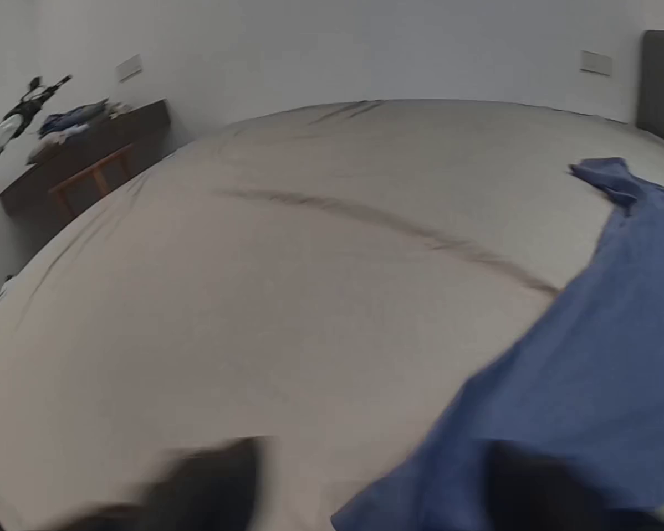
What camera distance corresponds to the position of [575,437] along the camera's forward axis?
0.115m

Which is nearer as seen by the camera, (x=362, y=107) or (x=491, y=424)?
(x=491, y=424)

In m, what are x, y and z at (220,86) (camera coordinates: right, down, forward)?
(-0.520, -0.819, 1.258)

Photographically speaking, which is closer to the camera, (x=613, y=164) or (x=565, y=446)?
(x=565, y=446)

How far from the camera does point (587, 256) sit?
0.220m

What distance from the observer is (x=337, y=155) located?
55.9 centimetres

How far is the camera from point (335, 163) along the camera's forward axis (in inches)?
20.45

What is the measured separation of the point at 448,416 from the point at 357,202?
0.908 feet

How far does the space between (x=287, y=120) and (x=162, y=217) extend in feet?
2.345

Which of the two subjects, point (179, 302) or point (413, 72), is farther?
point (413, 72)

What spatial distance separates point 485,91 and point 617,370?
1.318 m

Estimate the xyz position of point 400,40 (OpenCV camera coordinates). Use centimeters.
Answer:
(23.8, -90.5, 104.2)

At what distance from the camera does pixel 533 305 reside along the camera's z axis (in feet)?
0.620

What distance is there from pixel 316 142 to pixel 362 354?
59.6 centimetres

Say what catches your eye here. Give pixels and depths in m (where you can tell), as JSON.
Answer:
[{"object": "wooden table", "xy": [92, 152]}, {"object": "shirt", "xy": [415, 524], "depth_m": 0.101}]

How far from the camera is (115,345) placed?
23.8 cm

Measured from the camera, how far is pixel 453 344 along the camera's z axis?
0.588 feet

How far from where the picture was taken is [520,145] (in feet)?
1.697
